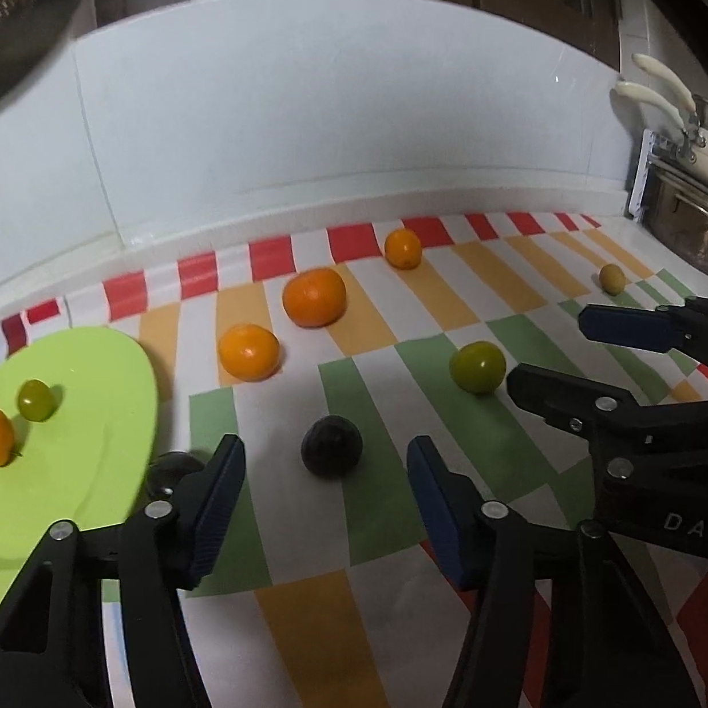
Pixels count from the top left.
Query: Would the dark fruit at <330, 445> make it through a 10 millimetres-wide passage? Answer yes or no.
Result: no
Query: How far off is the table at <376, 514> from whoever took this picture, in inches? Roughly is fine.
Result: around 5 inches
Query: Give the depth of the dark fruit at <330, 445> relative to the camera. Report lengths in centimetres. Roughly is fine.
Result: around 14 centimetres
